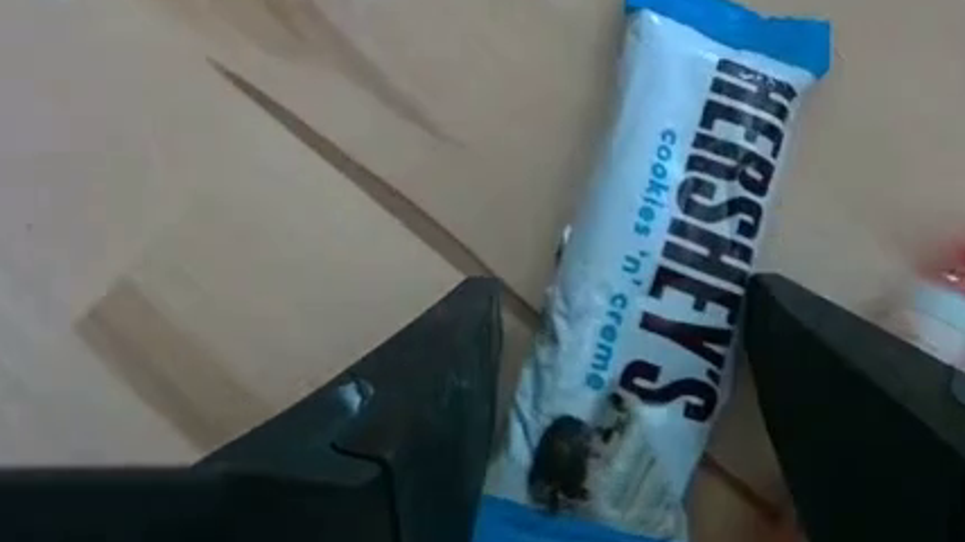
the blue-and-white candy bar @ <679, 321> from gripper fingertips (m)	0.010
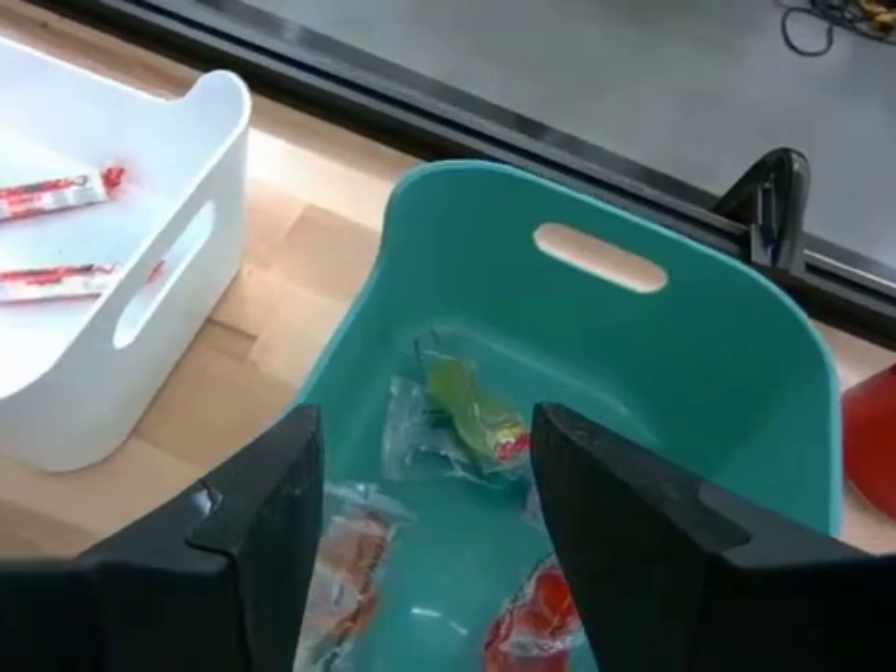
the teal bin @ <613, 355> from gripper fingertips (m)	0.148
